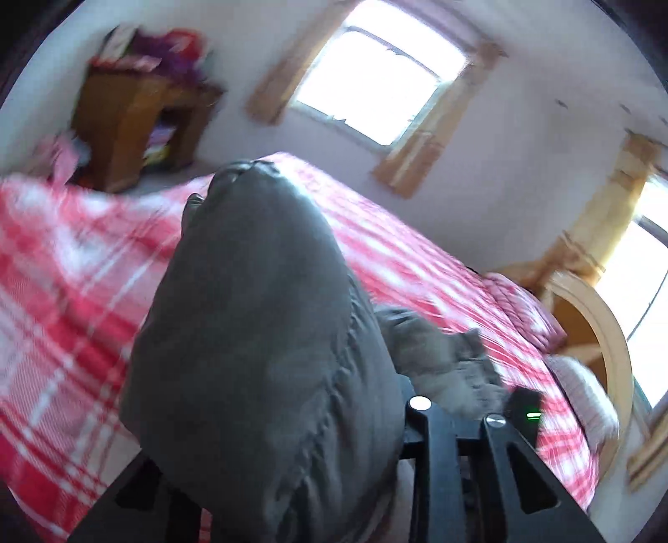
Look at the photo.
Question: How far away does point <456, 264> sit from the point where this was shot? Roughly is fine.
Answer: 148 centimeters.

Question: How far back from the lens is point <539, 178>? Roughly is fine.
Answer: 169 centimeters.

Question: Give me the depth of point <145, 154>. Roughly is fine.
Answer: 115 centimeters.

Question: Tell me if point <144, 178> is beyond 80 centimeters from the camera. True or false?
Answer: True.

